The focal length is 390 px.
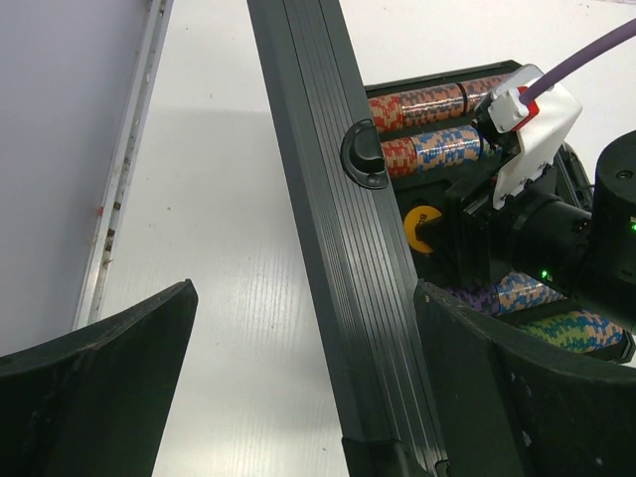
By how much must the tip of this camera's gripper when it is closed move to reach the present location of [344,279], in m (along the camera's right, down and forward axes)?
(0.017, -0.003, 0.022)

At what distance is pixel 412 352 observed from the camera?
16.6cm

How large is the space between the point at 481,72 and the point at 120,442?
470mm

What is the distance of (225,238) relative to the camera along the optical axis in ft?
1.42

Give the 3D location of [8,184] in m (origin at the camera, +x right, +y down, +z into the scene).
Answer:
(-0.280, -0.053, 0.344)

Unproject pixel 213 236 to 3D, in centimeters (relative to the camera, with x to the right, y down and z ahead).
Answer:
(-12.0, -0.8, 43.5)

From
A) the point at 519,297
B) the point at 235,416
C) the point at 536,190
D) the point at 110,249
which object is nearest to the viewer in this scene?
the point at 536,190

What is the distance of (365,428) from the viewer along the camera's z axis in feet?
0.52

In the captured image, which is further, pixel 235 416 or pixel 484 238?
pixel 235 416

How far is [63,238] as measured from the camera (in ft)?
1.38

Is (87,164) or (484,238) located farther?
(87,164)

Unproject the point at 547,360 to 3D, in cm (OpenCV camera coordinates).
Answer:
(4.4, 2.3, 7.4)

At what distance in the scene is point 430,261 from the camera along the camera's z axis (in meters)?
0.39

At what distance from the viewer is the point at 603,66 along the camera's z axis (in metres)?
0.50

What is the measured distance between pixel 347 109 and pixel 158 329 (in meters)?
0.13

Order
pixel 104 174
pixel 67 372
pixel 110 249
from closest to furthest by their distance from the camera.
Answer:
1. pixel 67 372
2. pixel 110 249
3. pixel 104 174

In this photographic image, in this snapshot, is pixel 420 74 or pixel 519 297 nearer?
pixel 519 297

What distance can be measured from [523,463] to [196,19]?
0.58 m

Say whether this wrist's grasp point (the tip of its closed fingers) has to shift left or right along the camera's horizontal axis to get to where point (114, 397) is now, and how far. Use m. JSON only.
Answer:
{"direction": "left", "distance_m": 0.043}

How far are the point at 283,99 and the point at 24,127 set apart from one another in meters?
0.31

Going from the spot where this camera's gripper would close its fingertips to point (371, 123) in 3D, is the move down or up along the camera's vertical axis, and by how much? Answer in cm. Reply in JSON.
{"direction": "up", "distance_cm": 7.5}

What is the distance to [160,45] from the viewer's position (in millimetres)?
501

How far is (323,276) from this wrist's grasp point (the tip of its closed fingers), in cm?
2.6

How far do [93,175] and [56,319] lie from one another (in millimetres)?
171

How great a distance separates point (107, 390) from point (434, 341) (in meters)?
0.09

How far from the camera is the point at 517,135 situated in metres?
0.23

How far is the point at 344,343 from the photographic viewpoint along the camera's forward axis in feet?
0.54
